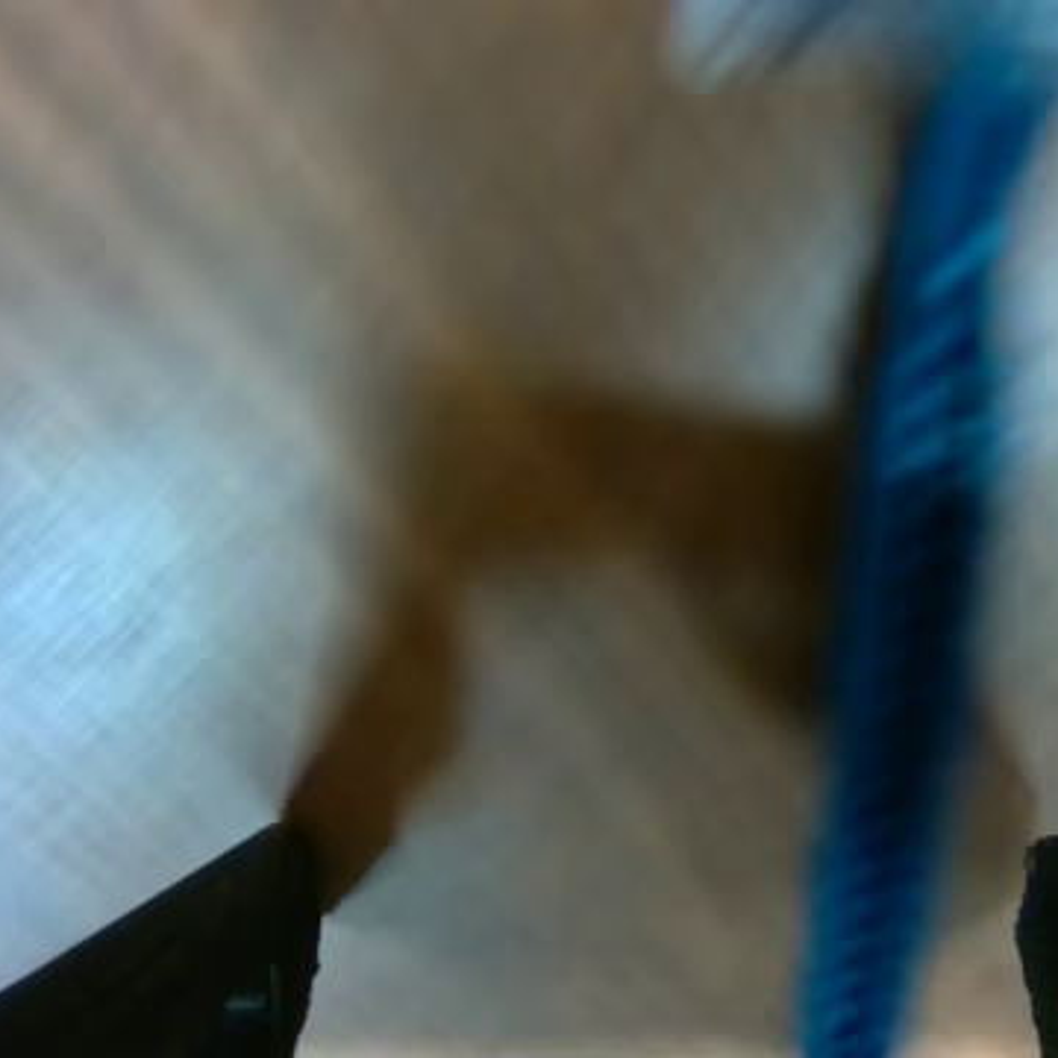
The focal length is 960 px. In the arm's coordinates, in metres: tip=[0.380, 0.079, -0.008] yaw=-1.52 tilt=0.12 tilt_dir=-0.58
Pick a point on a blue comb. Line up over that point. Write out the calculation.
Blue comb: pixel (927, 468)
Where the gripper would land: (663, 848)
Gap right in the picture ≈ 0.024 m
Gap up in the picture ≈ 0.041 m
Picture right, in the arm's axes = (cos(yaw), sin(yaw)) = (cos(-1.52), sin(-1.52)) = (0.051, -0.999)
Picture up, in the arm's axes = (-sin(yaw), cos(yaw)) = (0.999, 0.051)
Move = gap right * picture right + gap up * picture up = 0.024 * (0.051, -0.999) + 0.041 * (0.999, 0.051) = (0.042, -0.022) m
Target = tip + move = (0.380, 0.079) + (0.042, -0.022) = (0.422, 0.057) m
Length of the move = sqrt(0.042^2 + (-0.022)^2) = 0.047 m
Lined up before moving (within 0.02 m)? 0.047 >= 0.02, so no
